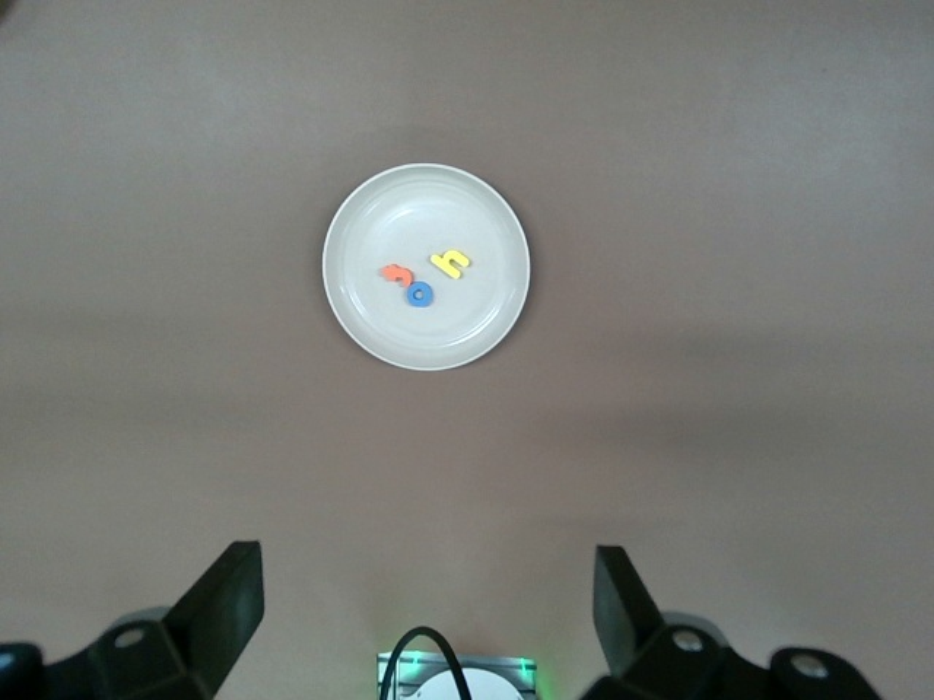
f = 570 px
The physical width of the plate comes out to 197 mm.
